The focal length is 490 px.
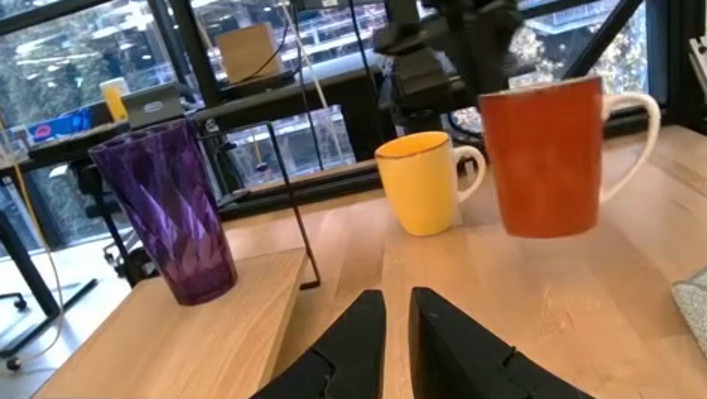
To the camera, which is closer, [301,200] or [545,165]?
[545,165]

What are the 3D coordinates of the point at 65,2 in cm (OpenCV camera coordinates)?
(-169.4, -115.5, 288.7)

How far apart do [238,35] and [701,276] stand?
118.0 cm

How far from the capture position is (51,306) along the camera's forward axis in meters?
2.31

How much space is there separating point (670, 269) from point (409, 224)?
0.26 metres

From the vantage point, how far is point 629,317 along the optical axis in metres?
0.34

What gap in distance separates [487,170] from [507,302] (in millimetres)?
327

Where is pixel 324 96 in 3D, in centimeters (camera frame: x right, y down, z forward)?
(-6.4, -22.2, 106.8)

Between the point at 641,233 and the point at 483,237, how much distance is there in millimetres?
146

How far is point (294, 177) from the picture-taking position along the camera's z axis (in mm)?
879

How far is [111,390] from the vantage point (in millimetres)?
341

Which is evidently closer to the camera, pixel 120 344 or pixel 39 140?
pixel 120 344

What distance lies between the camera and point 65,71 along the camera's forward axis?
2.99 meters

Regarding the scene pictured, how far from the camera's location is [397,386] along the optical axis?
0.33m

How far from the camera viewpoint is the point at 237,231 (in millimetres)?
728

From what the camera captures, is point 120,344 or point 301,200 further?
point 301,200

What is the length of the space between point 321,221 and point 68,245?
10.074 feet

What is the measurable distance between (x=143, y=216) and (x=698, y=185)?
1.782 ft

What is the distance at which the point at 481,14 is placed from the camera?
404 mm

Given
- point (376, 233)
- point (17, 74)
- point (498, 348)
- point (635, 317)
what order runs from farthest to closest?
point (17, 74)
point (376, 233)
point (635, 317)
point (498, 348)

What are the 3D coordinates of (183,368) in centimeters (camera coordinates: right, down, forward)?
(-12.3, 12.2, 34.3)

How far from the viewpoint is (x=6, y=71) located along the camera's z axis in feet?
9.79

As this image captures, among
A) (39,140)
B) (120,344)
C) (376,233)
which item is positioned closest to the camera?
(120,344)
